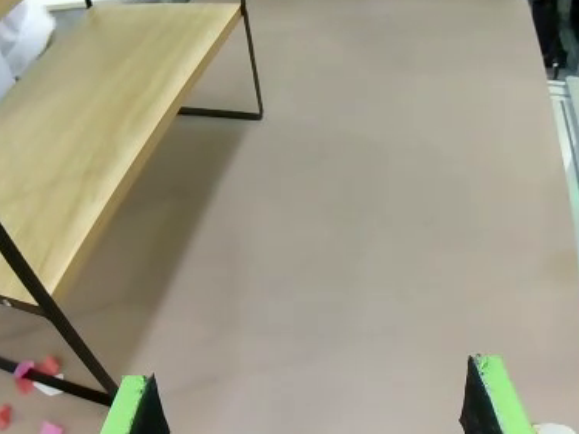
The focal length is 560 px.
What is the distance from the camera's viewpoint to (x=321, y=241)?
0.562 metres

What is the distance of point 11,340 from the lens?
0.513 meters

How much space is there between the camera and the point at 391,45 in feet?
2.611

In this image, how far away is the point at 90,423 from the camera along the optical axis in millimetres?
447

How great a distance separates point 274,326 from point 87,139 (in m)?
0.234

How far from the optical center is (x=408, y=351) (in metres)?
0.471

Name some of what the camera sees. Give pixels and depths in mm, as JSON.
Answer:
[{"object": "shelf", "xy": [67, 127], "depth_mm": 472}]

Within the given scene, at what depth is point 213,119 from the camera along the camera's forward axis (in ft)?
2.356

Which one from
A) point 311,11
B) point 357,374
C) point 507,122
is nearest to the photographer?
point 357,374

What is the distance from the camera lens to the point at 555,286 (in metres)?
0.495

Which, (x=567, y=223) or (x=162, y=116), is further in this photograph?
(x=567, y=223)

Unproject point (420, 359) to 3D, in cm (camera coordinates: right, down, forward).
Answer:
(11.3, 12.2, 46.4)

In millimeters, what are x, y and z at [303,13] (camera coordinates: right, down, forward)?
(24, -339, 893)

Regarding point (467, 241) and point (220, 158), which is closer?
point (467, 241)

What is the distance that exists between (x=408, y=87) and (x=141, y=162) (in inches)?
16.37

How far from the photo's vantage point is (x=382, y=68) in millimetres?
759

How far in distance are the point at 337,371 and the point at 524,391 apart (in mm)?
162

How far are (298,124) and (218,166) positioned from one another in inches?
4.58
